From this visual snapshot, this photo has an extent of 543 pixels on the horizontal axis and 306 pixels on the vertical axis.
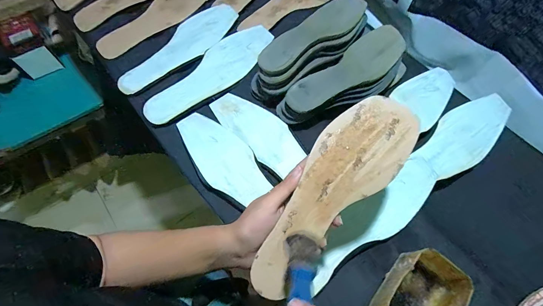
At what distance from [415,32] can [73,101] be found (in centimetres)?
97.1

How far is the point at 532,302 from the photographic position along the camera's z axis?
0.36 meters

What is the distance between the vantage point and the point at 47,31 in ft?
2.92

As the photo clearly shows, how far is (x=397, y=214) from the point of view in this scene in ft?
1.36

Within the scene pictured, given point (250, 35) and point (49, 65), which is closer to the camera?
point (250, 35)

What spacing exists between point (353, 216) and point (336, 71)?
9.27 inches

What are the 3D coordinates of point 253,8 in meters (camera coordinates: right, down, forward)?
(-0.039, -0.305, 0.613)

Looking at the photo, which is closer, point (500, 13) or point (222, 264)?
point (222, 264)

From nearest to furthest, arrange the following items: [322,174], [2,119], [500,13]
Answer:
1. [322,174]
2. [500,13]
3. [2,119]

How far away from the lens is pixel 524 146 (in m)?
0.50

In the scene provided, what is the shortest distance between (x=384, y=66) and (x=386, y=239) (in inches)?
11.33

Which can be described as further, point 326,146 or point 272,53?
point 272,53

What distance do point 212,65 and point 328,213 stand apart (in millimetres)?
367

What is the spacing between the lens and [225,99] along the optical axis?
1.663 ft

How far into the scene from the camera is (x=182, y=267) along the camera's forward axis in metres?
0.31

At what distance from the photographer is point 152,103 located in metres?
0.50

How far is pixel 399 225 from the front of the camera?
1.344ft

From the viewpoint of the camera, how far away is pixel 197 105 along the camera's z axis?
49.9 centimetres

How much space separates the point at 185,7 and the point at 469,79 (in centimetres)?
68.3

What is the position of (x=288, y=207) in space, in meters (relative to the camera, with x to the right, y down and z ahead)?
(0.017, 0.056, 0.295)

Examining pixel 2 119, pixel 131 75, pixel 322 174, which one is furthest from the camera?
pixel 2 119

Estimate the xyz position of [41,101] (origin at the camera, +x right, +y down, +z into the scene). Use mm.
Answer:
(-693, -155, 856)

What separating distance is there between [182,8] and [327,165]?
1.647 ft
